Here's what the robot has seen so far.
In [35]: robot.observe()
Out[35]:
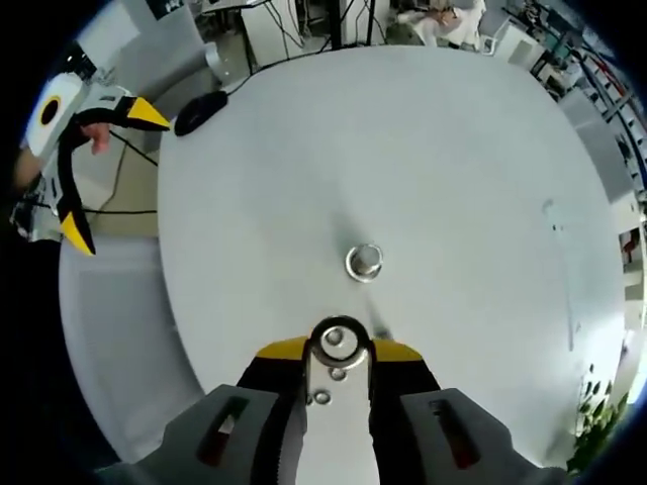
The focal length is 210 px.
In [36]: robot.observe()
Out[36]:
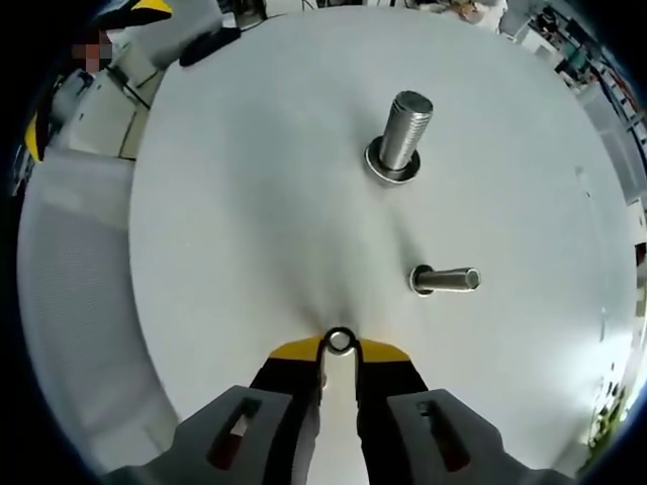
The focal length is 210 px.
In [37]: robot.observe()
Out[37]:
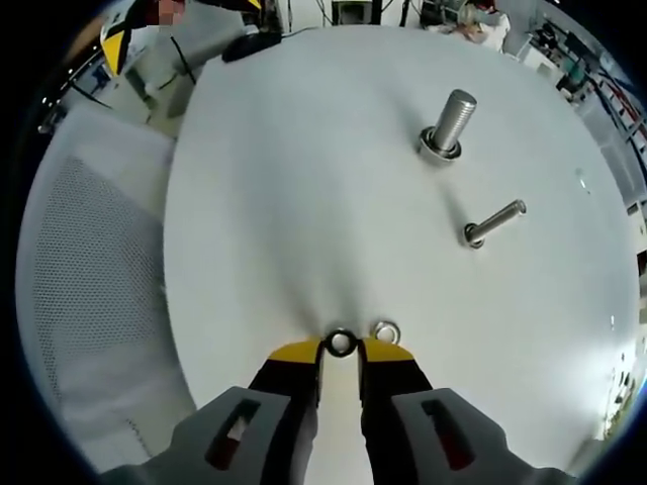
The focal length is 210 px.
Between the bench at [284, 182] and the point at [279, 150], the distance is 3.5 cm.
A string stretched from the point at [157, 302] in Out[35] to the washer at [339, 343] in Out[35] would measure 25.5 cm.
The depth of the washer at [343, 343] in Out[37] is 12.2 cm.
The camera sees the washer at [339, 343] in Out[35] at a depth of 20.4 cm.
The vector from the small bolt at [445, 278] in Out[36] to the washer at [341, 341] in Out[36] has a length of 7.3 cm.
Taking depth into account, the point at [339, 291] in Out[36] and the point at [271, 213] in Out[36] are 6.8 cm apart.
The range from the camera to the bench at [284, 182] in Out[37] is 15.4 cm.
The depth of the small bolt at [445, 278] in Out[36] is 8.8 cm.
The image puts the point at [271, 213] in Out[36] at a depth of 14.0 cm.
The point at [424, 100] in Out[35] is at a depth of 26.0 cm.
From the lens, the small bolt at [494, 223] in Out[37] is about 10.1 cm away.
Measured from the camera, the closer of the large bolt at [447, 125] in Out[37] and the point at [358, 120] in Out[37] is the large bolt at [447, 125] in Out[37].
